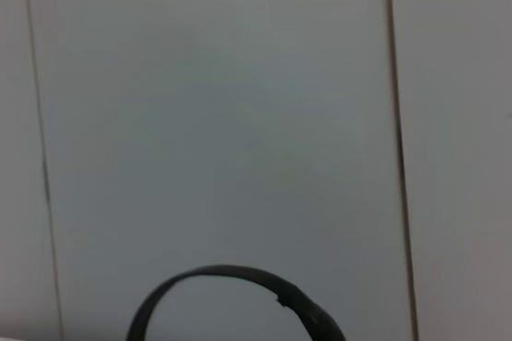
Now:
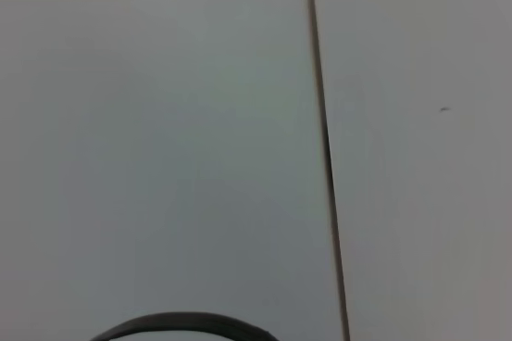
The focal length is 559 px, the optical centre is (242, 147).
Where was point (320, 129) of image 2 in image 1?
[395, 132]
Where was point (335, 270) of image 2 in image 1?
[406, 260]
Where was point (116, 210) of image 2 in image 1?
[211, 200]
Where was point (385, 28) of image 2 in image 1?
[457, 43]
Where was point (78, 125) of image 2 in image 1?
[181, 126]
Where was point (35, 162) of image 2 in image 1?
[144, 157]
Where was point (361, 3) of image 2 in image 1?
[435, 20]
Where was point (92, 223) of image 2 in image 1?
[190, 211]
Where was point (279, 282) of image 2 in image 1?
[354, 269]
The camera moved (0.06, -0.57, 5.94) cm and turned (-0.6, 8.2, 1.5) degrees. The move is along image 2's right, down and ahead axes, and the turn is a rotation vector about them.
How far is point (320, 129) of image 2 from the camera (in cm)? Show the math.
In image 1: (395, 132)
Lens distortion: small
Corrected for the turn = (395, 132) rotated by (0.6, -8.2, -1.5) degrees = (311, 124)
Shift in x = 311 − 320 = -9 px, too small to triangulate
Depth by eye ≈ 39.3 cm
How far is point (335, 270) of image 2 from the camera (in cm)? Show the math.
In image 1: (406, 260)
Lens distortion: small
Corrected for the turn = (406, 260) rotated by (0.6, -8.2, -1.5) degrees = (325, 247)
Shift in y = 247 − 270 = -23 px
Pixels from centre = 247 − 147 = 100 px
Depth = (focal length × move down − pixels from centre × move ahead) ÷ shift = (559 × (-0.57) − 100 × 5.94) ÷ (-23) = (-318.63 − 594) ÷ (-23) = -912.63 ÷ (-23) = 39.7 cm
